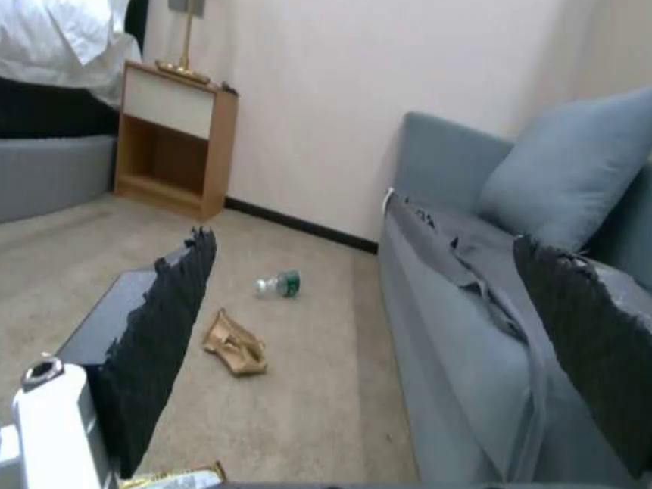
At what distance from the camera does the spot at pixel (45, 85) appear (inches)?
That's 48.3 in.
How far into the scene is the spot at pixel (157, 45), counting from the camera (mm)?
Roughly 1857 mm from the viewpoint.
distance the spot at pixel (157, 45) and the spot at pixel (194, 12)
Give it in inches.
Straight line: 8.8 in.
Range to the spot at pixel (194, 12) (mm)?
Roughly 1840 mm.
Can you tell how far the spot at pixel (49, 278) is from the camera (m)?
0.935 m, roughly.
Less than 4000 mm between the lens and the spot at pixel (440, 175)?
Yes
